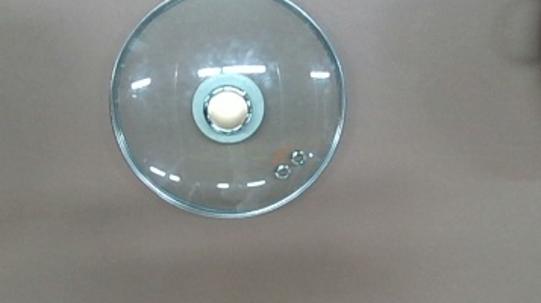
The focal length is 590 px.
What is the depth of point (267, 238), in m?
0.624
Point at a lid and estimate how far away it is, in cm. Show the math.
Location: (228, 82)
Opposite edges: (112, 101), (343, 101)
Span in pixels = 343 - 112 = 231 px
Real span ≈ 23.7 cm
Depth = focal length × real span / span in pixels = 590 × 23.7 / 231 = 60.5 cm
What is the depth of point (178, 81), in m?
0.602
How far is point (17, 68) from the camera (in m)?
0.599
